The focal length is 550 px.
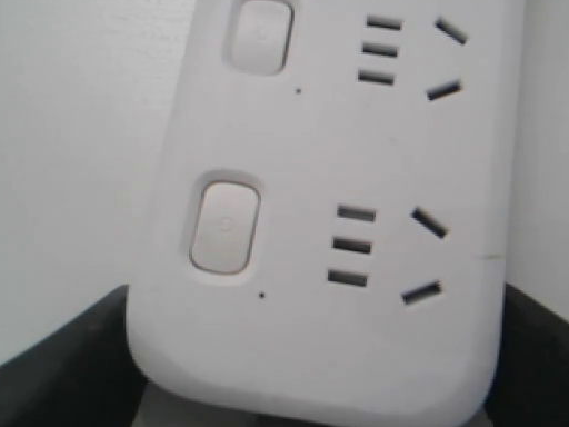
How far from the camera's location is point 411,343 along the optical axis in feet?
0.307

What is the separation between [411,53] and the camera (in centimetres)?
10.6

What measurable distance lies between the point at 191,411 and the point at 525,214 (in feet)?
0.301

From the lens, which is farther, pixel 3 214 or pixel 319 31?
pixel 3 214

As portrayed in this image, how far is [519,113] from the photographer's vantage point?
0.455ft

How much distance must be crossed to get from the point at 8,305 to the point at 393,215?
3.60 inches

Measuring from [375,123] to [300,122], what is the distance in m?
0.014

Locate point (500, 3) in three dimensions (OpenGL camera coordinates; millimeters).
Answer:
(44, 43, -110)

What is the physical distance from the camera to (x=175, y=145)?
10.4 centimetres

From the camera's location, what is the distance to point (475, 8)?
0.358 ft

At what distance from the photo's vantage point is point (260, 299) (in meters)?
0.096

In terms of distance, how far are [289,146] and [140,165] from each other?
0.050m

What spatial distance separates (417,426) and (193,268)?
0.046m

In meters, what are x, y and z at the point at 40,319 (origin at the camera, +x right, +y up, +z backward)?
(-0.056, -0.024, -0.129)

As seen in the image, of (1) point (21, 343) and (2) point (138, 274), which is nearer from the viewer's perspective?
(2) point (138, 274)

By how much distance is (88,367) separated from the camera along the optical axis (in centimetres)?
9.4

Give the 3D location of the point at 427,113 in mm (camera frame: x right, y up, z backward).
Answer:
(27, 19, -103)

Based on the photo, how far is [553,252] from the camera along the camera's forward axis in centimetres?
13.2

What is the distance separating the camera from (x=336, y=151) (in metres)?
0.101

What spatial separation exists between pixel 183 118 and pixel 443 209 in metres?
0.052
